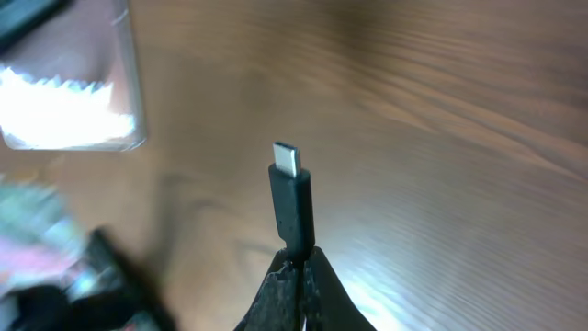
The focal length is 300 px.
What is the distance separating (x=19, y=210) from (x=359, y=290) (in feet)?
3.188

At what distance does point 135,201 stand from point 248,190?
275 millimetres

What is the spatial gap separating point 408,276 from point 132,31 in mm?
722

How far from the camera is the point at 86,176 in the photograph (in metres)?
0.675

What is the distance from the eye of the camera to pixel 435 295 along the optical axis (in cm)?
25.5

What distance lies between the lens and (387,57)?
1.032 ft

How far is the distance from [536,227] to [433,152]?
0.095 metres

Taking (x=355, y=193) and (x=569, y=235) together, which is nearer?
(x=569, y=235)

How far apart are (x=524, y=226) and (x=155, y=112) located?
56.0 centimetres

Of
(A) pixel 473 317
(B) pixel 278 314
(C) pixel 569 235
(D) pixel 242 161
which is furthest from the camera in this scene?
(D) pixel 242 161

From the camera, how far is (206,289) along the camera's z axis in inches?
16.11

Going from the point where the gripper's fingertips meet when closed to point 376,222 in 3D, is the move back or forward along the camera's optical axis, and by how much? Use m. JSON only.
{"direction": "forward", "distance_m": 0.199}

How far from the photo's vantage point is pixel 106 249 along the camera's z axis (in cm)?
54.1

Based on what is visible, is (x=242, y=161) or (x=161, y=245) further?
(x=161, y=245)

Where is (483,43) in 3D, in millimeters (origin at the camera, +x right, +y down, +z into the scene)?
(172, -108, 264)

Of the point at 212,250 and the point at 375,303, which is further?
the point at 212,250

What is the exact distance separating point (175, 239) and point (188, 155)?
13.3 centimetres

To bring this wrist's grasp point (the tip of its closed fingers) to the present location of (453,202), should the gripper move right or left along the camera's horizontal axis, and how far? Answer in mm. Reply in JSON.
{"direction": "right", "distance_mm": 142}

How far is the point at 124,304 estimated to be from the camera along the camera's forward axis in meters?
0.445

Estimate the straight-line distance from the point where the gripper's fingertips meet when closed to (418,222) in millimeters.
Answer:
213

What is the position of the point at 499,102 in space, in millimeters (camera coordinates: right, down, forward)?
(177, -52, 251)

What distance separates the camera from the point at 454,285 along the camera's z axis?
24.9cm

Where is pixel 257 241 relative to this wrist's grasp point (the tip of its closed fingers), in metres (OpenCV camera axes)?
(-0.042, 0.061, 0.277)

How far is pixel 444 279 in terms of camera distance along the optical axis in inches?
9.97

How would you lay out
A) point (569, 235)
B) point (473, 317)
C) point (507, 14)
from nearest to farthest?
1. point (569, 235)
2. point (473, 317)
3. point (507, 14)

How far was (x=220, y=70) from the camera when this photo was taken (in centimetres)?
46.7

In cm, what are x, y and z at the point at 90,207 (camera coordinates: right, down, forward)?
(-43.5, 9.4, 64.1)
